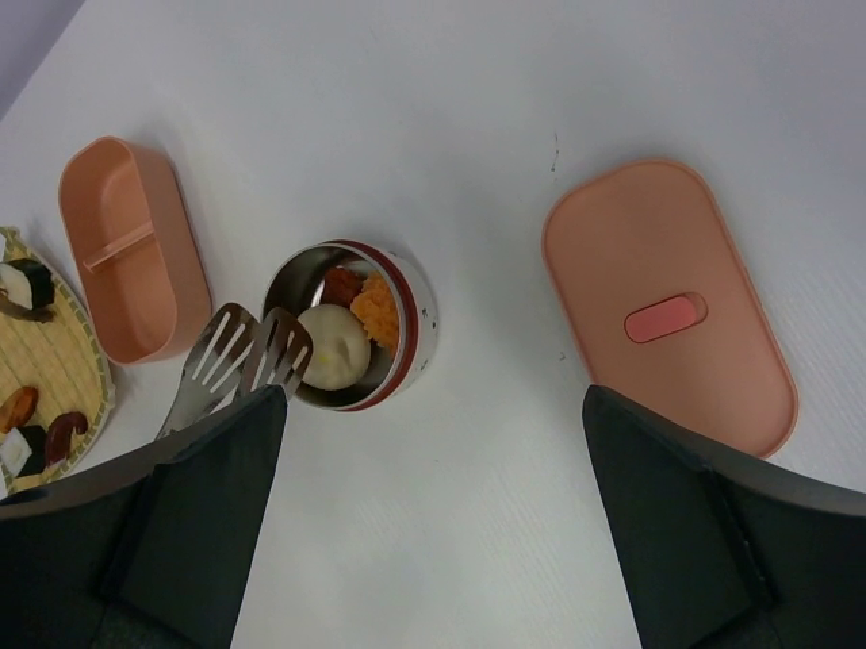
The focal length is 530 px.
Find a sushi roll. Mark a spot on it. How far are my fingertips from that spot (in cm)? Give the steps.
Where the fingertips would meet: at (432, 399), depth ≈ 14.9 cm
Sushi roll: at (25, 280), depth ≈ 49.4 cm
Forward = object depth − fingertip depth = 49.4 − 14.9 = 34.5 cm
Right of the fingertips ≈ -38.8 cm
Down from the fingertips ≈ -6.6 cm
Total distance = √(forward² + right² + down²) = √(34.5² + (-38.8)² + (-6.6)²) = 52.3 cm
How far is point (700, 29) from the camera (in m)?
0.303
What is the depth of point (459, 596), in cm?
38.2
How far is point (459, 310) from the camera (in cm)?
36.9
